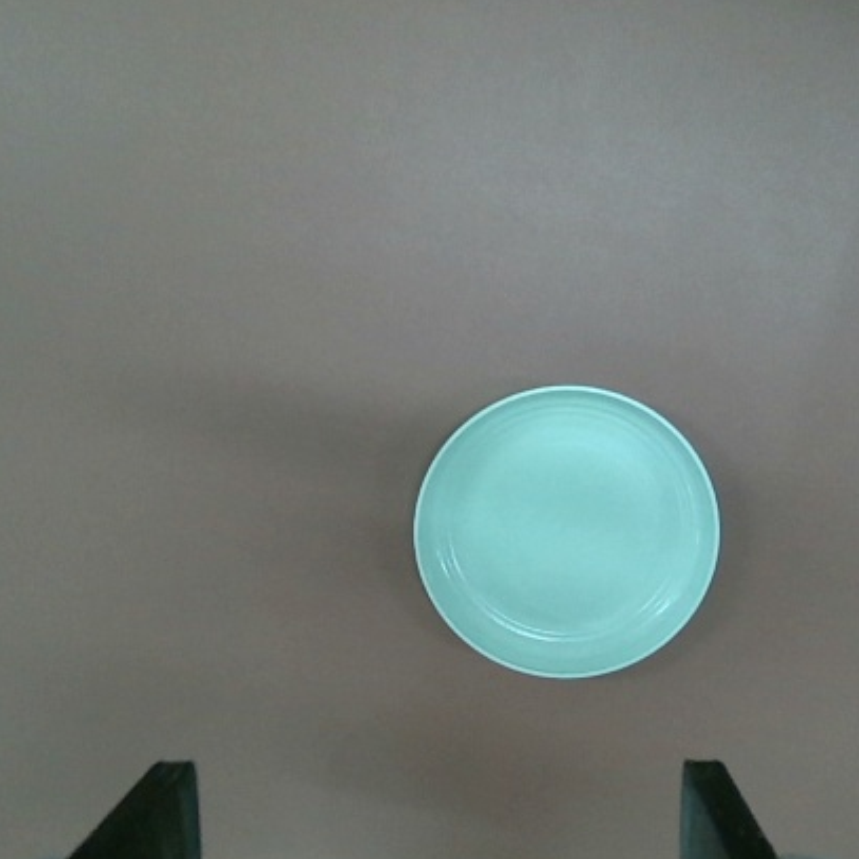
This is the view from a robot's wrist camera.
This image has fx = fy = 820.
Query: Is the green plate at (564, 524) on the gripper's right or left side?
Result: right
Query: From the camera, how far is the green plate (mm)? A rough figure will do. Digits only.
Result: 551
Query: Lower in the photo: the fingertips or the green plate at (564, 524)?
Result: the fingertips
